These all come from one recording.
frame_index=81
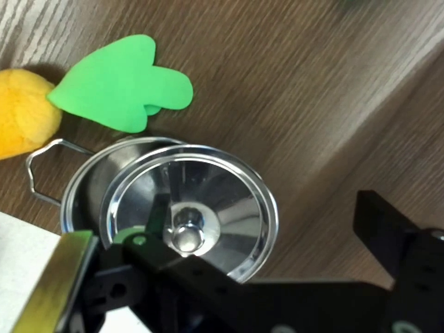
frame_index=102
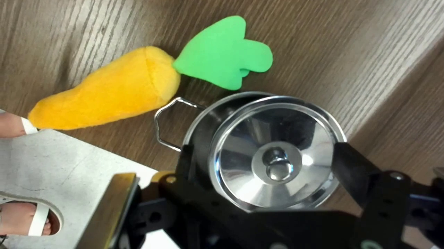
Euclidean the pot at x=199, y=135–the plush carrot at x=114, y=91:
6 centimetres
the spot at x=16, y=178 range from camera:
103 centimetres
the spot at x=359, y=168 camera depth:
13 centimetres
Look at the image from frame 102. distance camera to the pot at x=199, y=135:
18 centimetres
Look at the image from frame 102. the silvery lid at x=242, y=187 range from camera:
18 centimetres
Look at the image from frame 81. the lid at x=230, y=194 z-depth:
18 centimetres
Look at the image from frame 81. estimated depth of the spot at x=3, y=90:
15 centimetres
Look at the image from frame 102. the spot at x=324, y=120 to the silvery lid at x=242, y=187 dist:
7 centimetres
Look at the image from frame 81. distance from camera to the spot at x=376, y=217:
14 centimetres
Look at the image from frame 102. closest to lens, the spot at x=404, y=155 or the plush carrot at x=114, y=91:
The plush carrot at x=114, y=91
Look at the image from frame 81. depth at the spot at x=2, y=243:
103 centimetres
